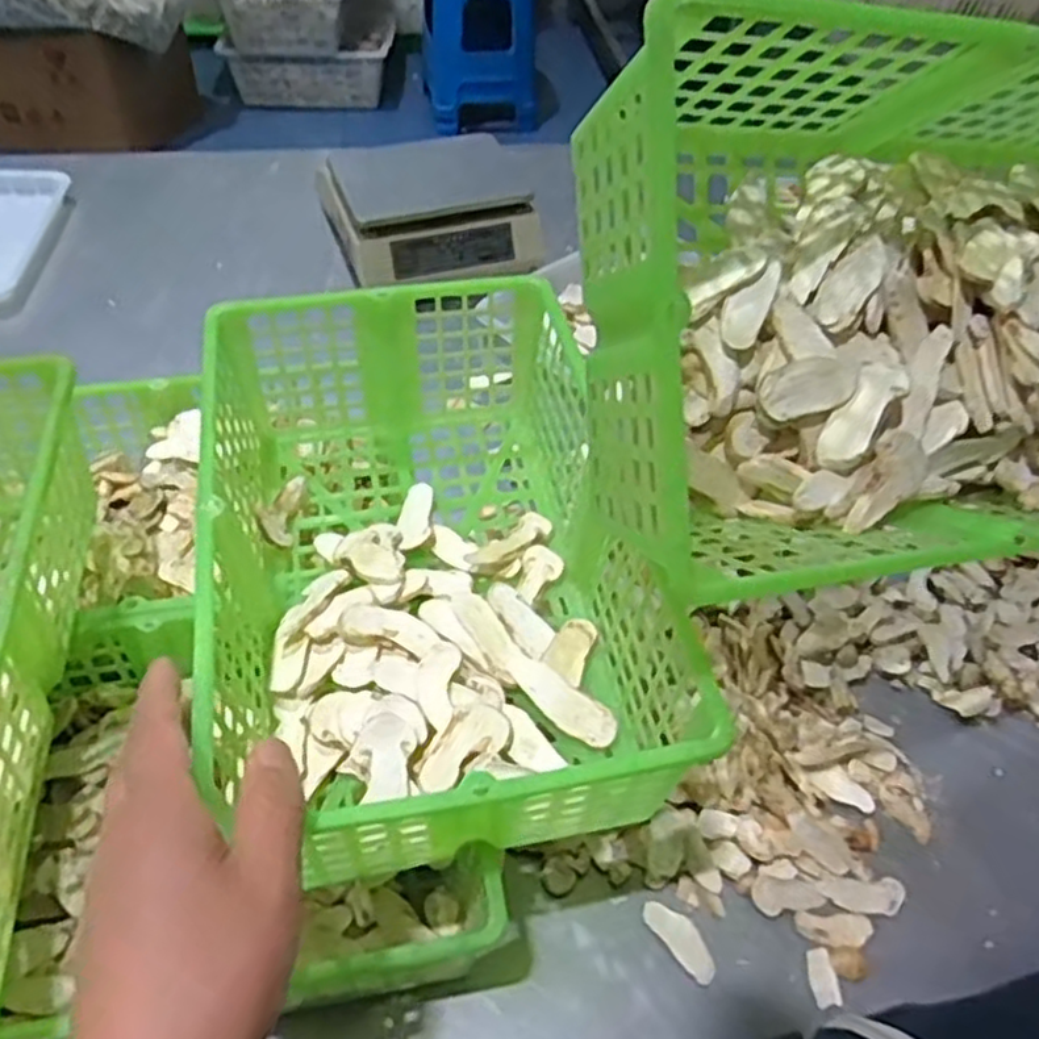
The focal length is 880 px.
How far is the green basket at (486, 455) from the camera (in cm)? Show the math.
Edge pixels: (445, 283), (445, 861)
Physical size ≈ 31.6 cm
Size in pixels = 861 − 283 = 578 px
Depth = focal length × physical size ÷ size in pixels = 880 × 31.6 ÷ 578 = 48.1 cm
